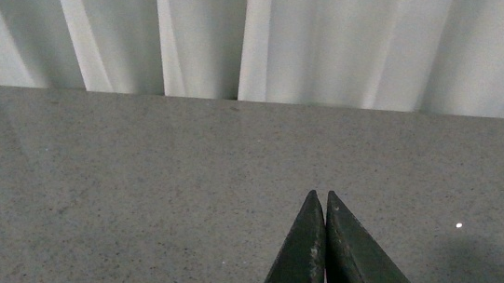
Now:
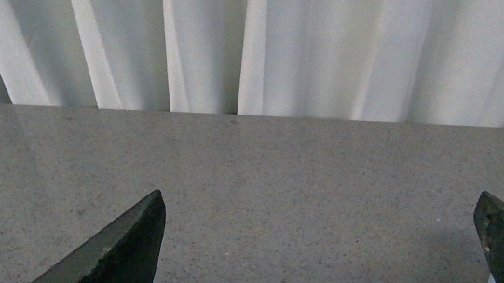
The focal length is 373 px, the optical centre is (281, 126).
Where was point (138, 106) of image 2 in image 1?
[129, 89]
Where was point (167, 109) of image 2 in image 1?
[161, 93]
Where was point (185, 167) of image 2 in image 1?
[180, 159]
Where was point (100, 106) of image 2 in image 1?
[88, 88]
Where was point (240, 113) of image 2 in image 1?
[241, 98]
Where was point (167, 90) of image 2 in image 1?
[161, 73]
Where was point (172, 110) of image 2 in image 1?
[167, 94]
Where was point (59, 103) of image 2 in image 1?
[43, 85]
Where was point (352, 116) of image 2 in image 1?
[363, 104]
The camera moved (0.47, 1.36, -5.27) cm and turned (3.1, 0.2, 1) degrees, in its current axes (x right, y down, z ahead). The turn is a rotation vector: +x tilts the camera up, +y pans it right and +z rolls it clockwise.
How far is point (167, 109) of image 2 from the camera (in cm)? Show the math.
In image 1: (161, 93)
Lens distortion: small
Without the rotation = (161, 93) rotated by (-3.1, -0.2, -1) degrees = (160, 115)
Parallax in x = 160 − 167 = -7 px, too small to triangulate
Estimated depth ≈ 71.2 cm
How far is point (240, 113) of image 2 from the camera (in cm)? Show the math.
In image 1: (241, 98)
Lens distortion: small
Without the rotation = (241, 98) rotated by (-3.1, -0.2, -1) degrees = (239, 119)
Parallax in y = 119 − 113 = 6 px, too small to triangulate
Estimated depth ≈ 66.9 cm
